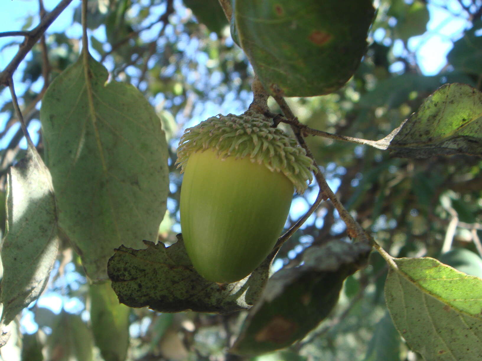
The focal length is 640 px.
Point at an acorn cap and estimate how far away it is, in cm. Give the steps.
Pixel: (249, 145)
Opposite edges: (186, 129), (312, 161)
Size in pixels = √((312 - 186)² + (161 - 129)²) = 130 px
Real size ≈ 2.4 cm
Depth = focal length · real size / size in pixels = 640 · 2.4 / 130 = 11.8 cm
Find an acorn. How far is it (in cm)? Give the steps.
Pixel: (237, 191)
Opposite edges: (218, 282), (254, 111)
Size in pixels = √((254 - 218)² + (282 - 111)²) = 175 px
Real size ≈ 3.1 cm
Depth = focal length · real size / size in pixels = 640 · 3.1 / 175 = 11.3 cm
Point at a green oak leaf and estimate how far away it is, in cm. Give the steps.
Pixel: (104, 162)
Opposite edges: (86, 55), (106, 278)
Size in pixels = √((106 - 86)² + (278 - 55)²) = 224 px
Real size ≈ 5.1 cm
Depth = focal length · real size / size in pixels = 640 · 5.1 / 224 = 14.6 cm
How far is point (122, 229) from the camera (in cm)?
14.3
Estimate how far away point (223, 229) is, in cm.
11.0
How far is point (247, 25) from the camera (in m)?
0.098
